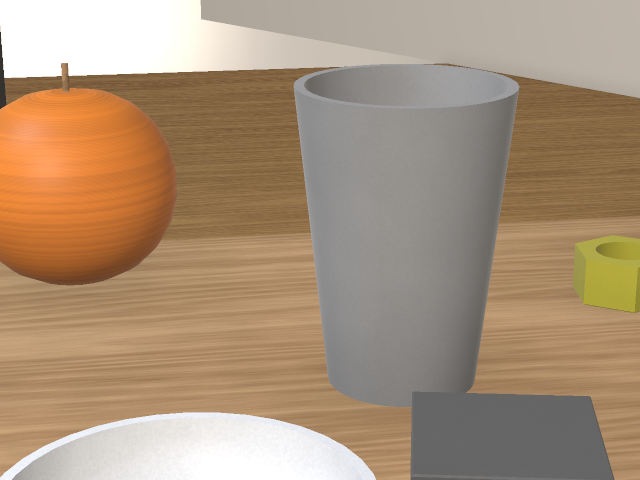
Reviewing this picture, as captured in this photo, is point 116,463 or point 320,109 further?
point 320,109

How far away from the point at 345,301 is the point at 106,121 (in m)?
0.13

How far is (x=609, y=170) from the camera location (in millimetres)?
3312

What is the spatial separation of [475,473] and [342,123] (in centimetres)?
12.7

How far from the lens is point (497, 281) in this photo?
49.9 cm

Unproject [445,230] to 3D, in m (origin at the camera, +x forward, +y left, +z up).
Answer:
(0.374, -0.035, 0.003)

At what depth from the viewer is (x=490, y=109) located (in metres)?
0.37

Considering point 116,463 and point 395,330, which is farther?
point 395,330

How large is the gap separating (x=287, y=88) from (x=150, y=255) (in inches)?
149.44

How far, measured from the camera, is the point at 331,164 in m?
0.37

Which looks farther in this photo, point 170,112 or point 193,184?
point 170,112

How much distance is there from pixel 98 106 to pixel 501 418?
23.3 cm

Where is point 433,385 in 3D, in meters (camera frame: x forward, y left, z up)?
(0.394, -0.034, -0.043)

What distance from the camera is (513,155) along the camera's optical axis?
345.8 centimetres

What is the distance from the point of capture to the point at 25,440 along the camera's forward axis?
1.231 ft

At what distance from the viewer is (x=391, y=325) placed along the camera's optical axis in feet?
1.26

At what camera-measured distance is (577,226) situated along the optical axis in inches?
22.21
